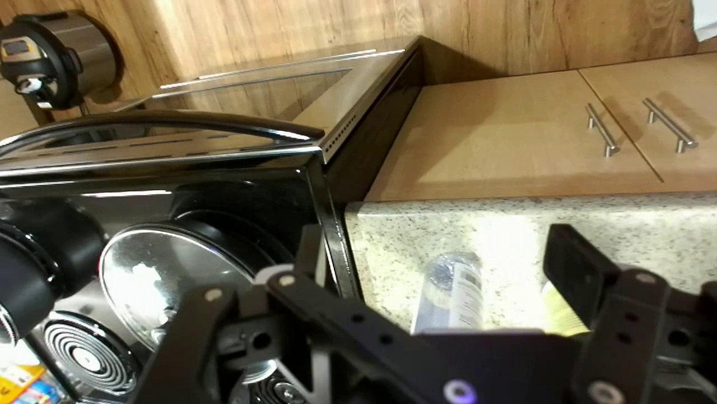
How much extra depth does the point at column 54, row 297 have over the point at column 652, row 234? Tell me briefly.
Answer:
Just about 24.3 centimeters.
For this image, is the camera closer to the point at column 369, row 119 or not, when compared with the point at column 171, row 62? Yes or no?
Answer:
yes
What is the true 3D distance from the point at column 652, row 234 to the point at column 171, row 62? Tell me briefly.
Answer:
154.4 centimeters or so.
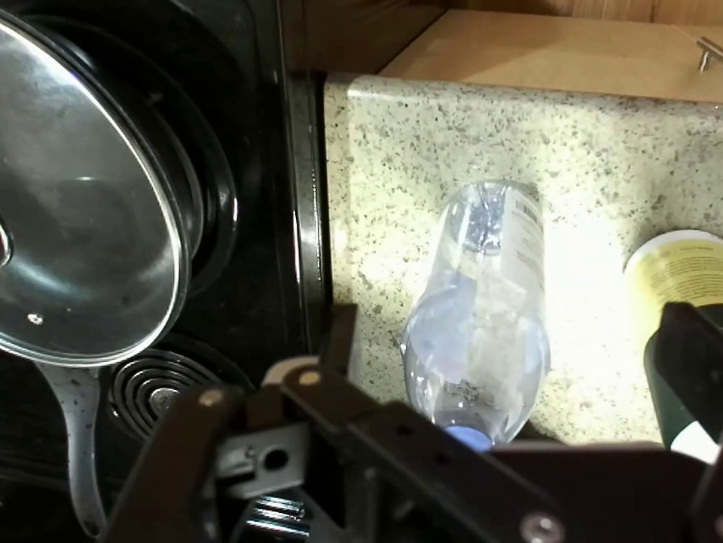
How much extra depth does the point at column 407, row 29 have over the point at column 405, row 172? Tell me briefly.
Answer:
Just about 27.0 centimeters.
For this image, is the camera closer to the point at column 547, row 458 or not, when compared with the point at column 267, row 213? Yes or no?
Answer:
yes
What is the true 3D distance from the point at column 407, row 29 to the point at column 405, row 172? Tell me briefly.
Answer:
35.6 centimeters or so.
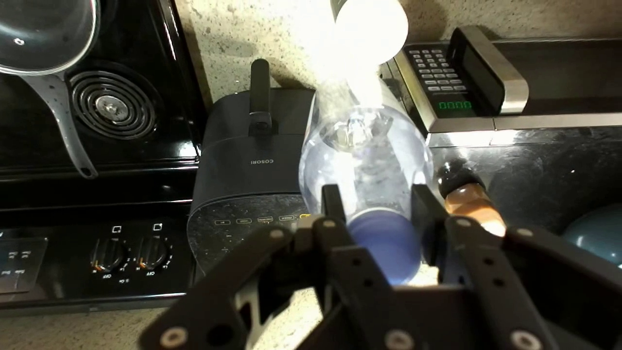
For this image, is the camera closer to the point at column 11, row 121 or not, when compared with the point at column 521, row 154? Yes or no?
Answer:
no
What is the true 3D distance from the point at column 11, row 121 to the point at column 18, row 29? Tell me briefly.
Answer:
22.2 centimeters or so.
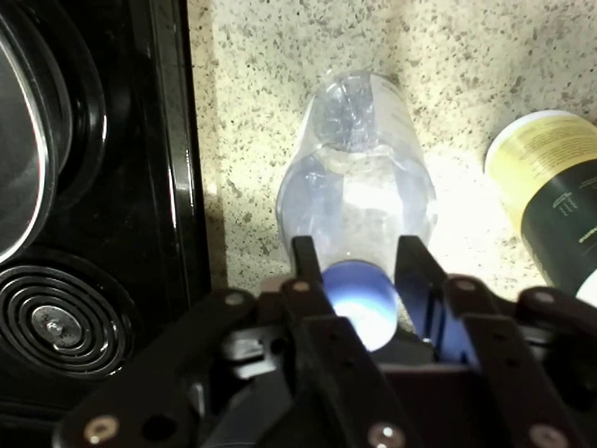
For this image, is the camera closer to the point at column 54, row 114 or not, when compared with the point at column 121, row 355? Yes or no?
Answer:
yes
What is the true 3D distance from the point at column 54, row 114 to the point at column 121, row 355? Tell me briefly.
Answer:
26.9 centimeters or so.
